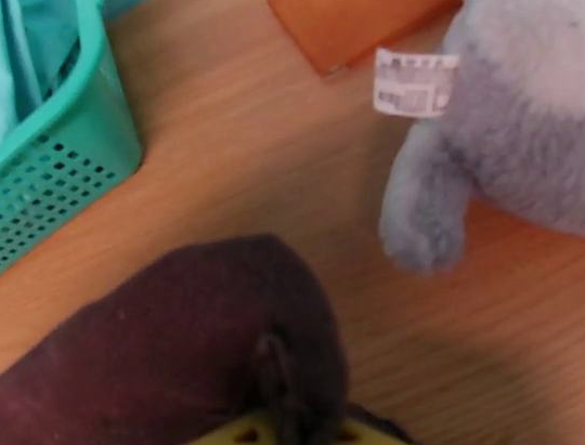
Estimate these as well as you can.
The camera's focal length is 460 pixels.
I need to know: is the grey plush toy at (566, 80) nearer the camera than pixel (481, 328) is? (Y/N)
Y
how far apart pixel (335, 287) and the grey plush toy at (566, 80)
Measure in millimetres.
143 millimetres
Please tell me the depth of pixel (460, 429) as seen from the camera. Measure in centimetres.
17.7 centimetres
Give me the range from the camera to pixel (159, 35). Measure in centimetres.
33.0 centimetres
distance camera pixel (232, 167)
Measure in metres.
0.262 metres
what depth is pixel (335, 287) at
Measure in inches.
8.6 inches
